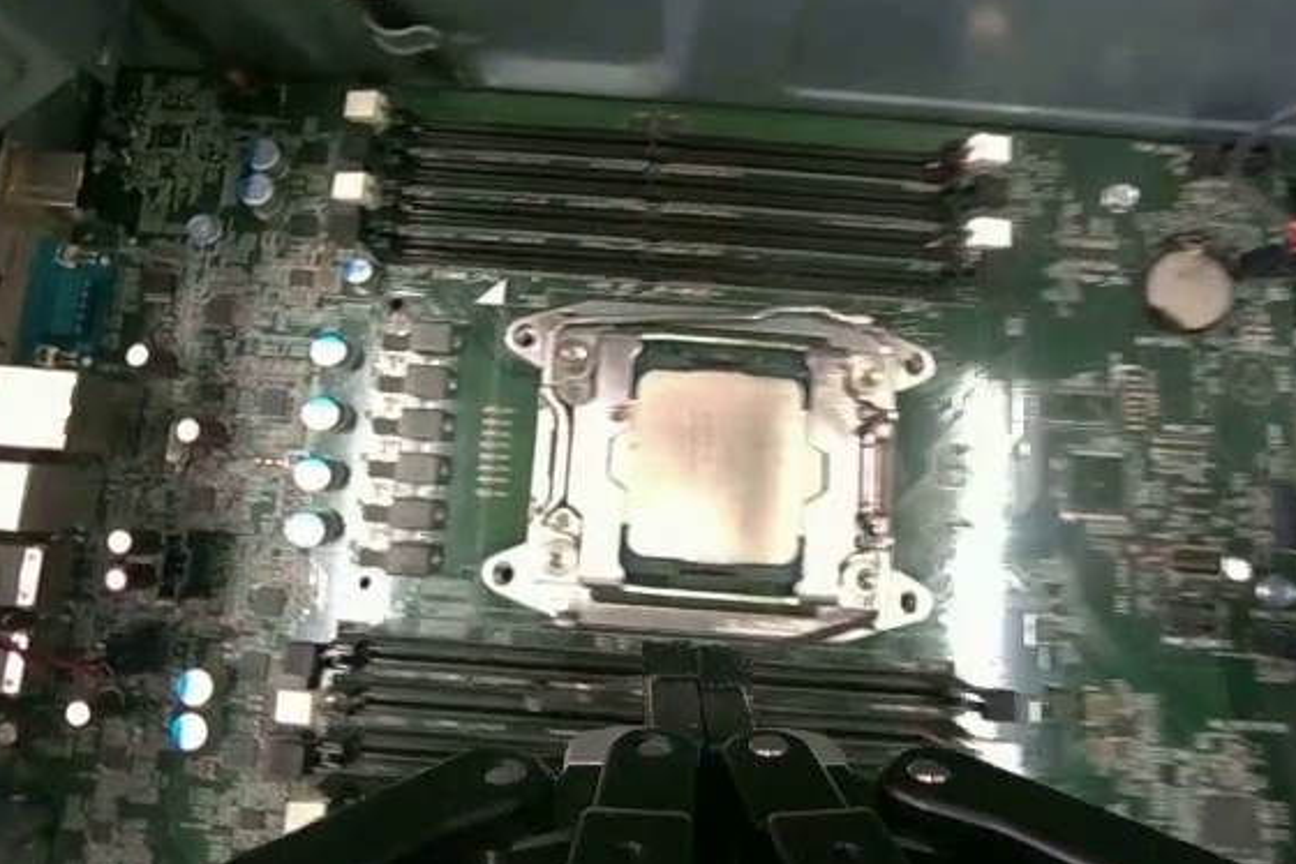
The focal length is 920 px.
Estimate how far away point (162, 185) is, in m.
0.232
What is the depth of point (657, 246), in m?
0.230
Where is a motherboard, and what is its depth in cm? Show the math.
Location: (532, 386)
Edges: (105, 475), (1292, 473)
Apparent size = √((1292 - 105)² + (475 - 473)²) = 1187 px
Actual size ≈ 29.0 cm
Depth = focal length × actual size / apparent size = 920 × 29.0 / 1187 = 22.5 cm
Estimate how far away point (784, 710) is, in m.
0.208
